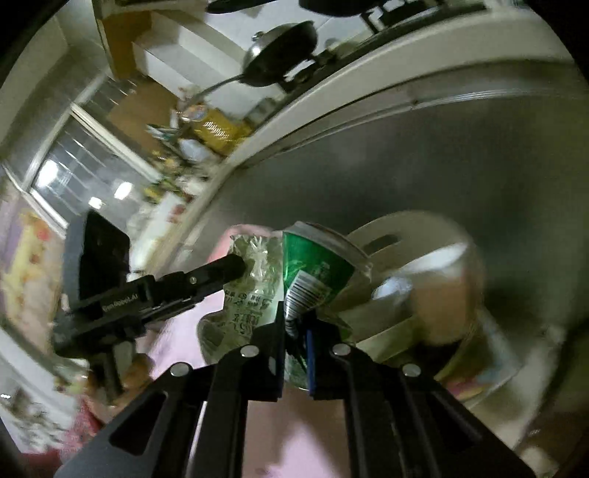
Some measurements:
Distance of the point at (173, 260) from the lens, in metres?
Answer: 0.798 m.
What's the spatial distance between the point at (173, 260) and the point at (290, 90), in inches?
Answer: 29.0 in.
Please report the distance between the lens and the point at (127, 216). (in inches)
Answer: 44.8 in.
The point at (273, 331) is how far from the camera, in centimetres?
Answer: 9.3 cm.
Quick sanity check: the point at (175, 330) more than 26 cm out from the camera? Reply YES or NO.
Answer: YES.
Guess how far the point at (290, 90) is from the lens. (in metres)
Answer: 0.553 m.
